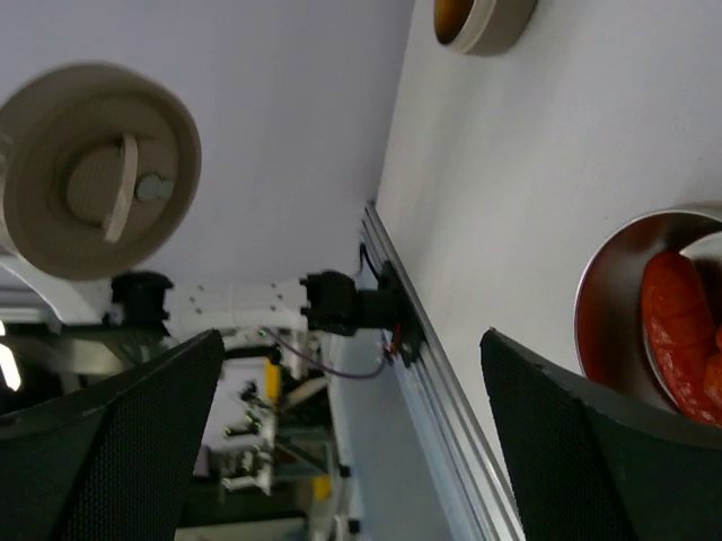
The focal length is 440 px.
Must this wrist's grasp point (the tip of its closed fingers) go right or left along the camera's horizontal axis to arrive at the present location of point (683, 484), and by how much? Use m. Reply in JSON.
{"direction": "right", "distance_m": 0.045}

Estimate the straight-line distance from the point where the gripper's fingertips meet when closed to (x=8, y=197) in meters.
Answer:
0.162

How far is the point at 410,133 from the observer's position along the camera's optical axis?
68.0cm

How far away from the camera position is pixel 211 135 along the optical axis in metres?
0.792

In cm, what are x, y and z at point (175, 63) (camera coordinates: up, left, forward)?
(34.6, 30.4, 71.9)

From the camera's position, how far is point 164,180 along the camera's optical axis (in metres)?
0.256

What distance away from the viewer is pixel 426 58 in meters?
0.616

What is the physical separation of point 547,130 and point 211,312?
1.518 feet

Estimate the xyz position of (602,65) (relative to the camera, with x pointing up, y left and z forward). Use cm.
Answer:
(14.3, -16.6, 29.9)

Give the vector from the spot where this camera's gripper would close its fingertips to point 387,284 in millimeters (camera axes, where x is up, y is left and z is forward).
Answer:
(3, -47, 577)

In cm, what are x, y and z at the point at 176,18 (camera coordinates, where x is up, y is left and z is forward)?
(40.1, 28.9, 68.6)

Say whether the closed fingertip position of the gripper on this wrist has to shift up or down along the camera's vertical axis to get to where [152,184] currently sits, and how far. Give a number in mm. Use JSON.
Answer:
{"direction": "up", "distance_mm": 71}

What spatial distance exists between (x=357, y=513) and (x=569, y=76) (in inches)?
35.25

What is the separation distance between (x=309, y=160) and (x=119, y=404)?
0.805 meters

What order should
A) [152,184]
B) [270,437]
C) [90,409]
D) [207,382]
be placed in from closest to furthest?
1. [90,409]
2. [207,382]
3. [152,184]
4. [270,437]

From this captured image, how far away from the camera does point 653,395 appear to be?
23.7 cm

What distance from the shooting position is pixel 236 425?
322.1 centimetres

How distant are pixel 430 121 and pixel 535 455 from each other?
0.560 m

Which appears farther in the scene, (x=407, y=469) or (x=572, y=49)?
(x=407, y=469)

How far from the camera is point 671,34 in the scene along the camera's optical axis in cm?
24.9

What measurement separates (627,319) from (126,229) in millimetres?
290

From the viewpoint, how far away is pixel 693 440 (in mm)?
61

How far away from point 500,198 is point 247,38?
536 millimetres

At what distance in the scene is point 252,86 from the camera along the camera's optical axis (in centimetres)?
75.8

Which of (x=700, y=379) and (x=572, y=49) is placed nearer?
(x=700, y=379)

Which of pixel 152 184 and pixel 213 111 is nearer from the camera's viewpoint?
pixel 152 184

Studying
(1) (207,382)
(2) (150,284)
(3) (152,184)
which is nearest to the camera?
(1) (207,382)
